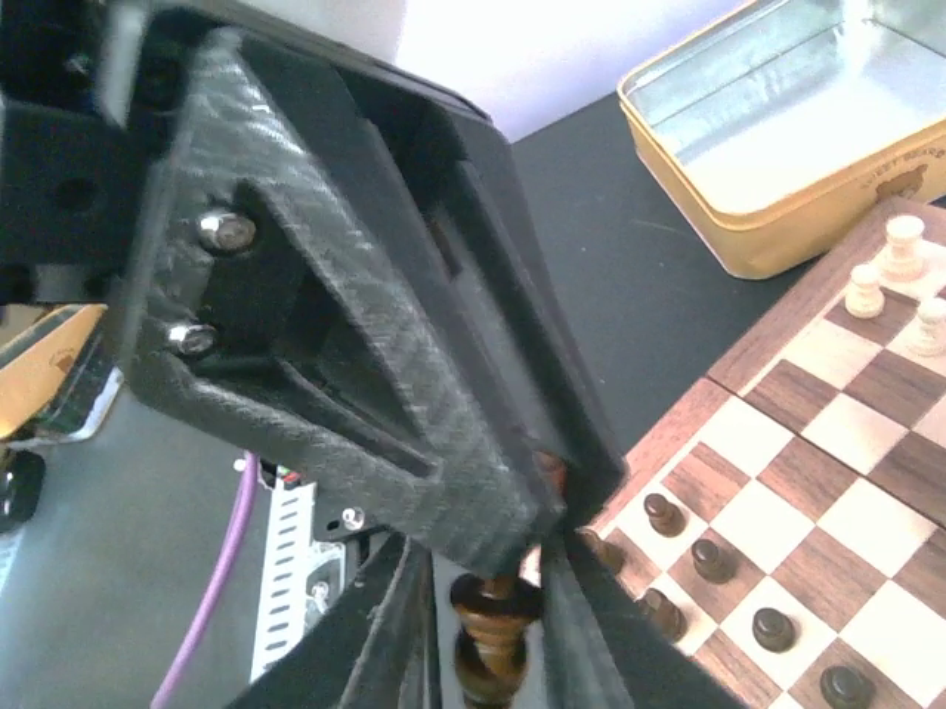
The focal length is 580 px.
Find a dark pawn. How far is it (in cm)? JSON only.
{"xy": [773, 631], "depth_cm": 22.0}
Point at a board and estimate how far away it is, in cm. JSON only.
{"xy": [800, 458], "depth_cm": 25.9}
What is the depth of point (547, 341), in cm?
9.3
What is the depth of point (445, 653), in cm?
31.3
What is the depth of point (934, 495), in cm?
22.8
